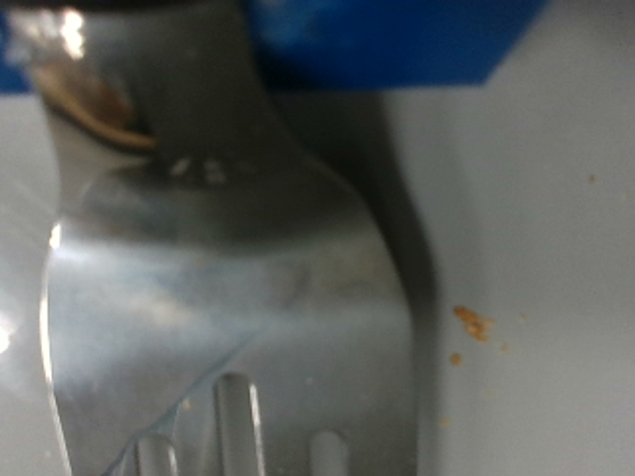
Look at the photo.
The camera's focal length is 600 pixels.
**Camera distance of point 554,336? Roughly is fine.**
Its depth is about 8 centimeters.

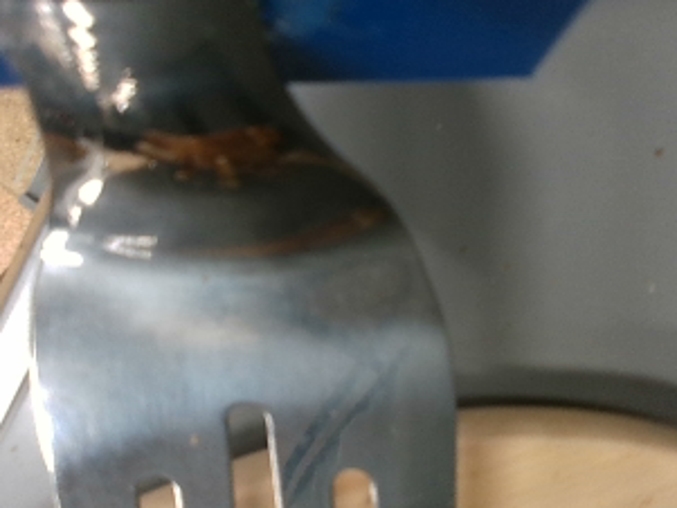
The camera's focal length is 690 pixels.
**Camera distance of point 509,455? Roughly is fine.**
Its depth is about 11 centimeters.

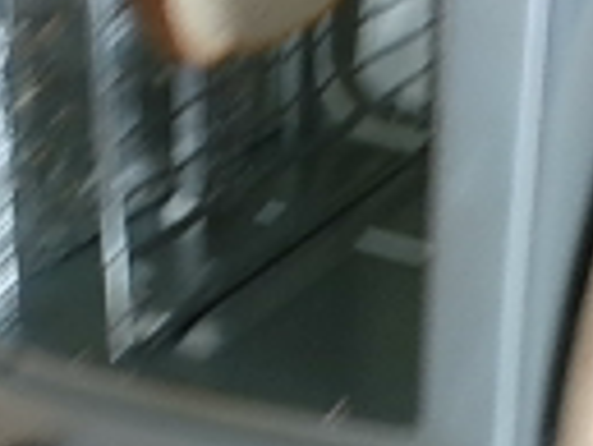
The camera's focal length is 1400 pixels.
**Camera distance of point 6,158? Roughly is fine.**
Its depth is about 41 centimeters.

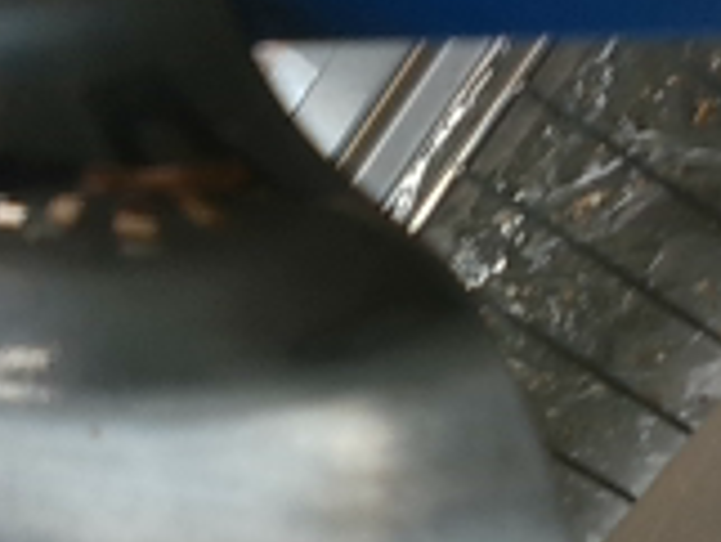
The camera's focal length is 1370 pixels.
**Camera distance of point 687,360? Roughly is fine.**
Its depth is about 32 centimeters.

